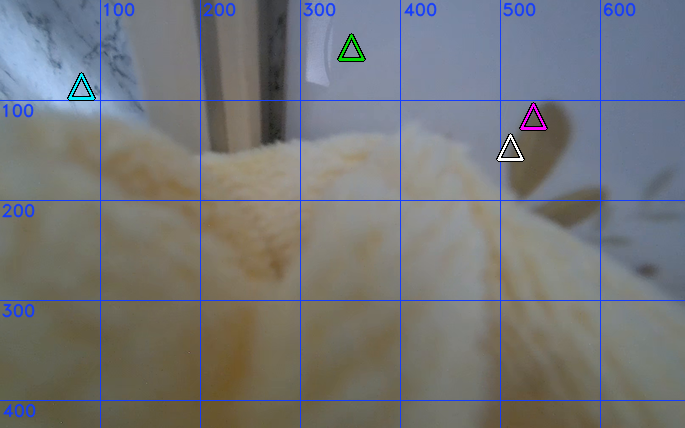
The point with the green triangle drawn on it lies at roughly 7.2 cm from the camera.
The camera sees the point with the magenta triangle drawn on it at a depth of 6.2 cm.
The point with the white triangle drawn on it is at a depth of 6.8 cm.
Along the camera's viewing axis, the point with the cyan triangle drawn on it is 12.6 cm out.
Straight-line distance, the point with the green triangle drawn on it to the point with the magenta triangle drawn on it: 4.4 cm.
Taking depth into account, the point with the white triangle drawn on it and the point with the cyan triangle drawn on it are 17.2 cm apart.
